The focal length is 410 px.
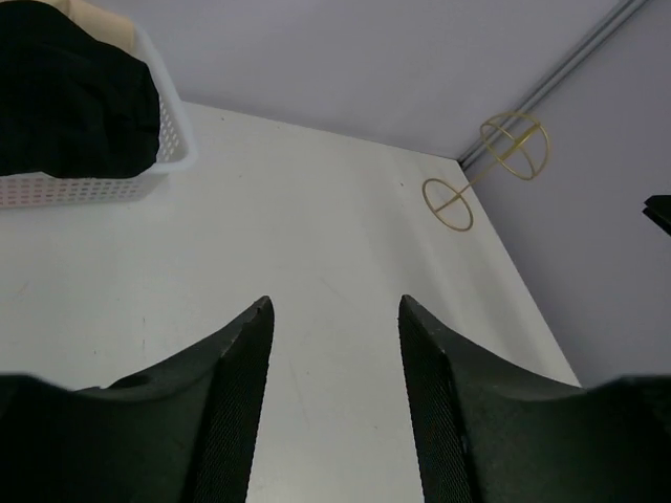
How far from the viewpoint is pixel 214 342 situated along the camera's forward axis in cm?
10.1

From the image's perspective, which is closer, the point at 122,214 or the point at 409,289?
the point at 122,214

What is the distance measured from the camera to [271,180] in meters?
0.661

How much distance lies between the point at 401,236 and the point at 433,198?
0.189m

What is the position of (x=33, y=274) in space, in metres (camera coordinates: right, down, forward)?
(-0.310, 0.019, 0.410)

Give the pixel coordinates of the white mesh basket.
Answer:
(85, 189)

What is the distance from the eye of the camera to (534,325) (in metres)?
0.845

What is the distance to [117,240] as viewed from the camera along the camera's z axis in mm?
475

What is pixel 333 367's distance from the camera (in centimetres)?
53.9

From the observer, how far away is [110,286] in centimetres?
44.4

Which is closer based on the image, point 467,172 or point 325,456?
point 325,456

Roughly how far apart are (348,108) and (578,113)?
1.677ft

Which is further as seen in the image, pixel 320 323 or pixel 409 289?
pixel 409 289

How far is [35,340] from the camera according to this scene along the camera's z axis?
0.382 metres

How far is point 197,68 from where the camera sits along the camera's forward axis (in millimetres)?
624

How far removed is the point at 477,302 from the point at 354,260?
0.280 meters

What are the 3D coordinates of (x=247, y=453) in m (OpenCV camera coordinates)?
(-0.023, 0.051, 0.104)
